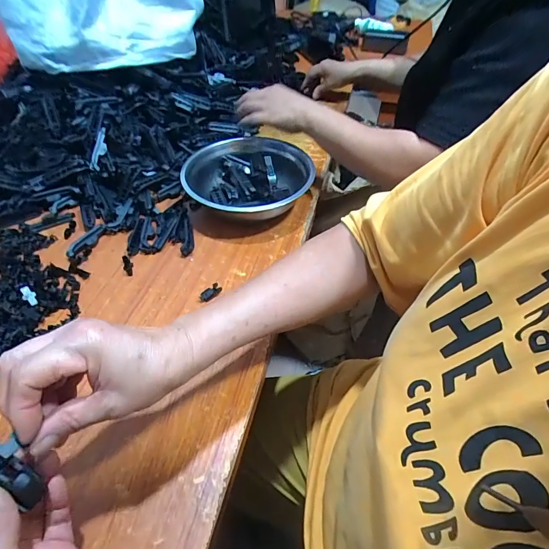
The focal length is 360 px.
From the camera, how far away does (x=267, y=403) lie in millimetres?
528

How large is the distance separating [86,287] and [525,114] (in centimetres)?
49.1

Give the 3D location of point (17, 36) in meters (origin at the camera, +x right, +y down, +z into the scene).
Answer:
(-0.436, -0.404, 0.618)

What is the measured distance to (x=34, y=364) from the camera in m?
0.228

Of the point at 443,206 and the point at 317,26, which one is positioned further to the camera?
the point at 317,26

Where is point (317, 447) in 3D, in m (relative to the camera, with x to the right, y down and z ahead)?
(0.051, 0.209, 0.441)

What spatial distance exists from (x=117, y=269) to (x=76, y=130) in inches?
10.67

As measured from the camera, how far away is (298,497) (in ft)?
1.587

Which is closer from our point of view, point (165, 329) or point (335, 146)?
point (165, 329)

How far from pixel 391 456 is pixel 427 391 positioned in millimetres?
50

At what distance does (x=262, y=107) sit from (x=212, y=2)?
0.574 meters

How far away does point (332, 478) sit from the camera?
14.35 inches

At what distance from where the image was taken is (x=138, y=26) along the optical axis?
2.095 ft

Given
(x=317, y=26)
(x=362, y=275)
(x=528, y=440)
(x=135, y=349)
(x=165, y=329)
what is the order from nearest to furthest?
(x=528, y=440) → (x=135, y=349) → (x=165, y=329) → (x=362, y=275) → (x=317, y=26)

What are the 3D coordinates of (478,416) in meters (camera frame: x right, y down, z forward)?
(0.115, 0.080, 0.205)

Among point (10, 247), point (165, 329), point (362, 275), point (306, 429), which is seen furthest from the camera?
point (10, 247)

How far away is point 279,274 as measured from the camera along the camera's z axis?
33.6cm

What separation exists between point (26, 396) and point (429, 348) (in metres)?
0.265

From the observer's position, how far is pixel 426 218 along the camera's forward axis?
0.929 ft

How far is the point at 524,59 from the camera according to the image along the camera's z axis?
16.75 inches

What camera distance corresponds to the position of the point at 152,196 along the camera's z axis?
2.006 ft

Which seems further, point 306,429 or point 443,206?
point 306,429

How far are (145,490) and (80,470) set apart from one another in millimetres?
64
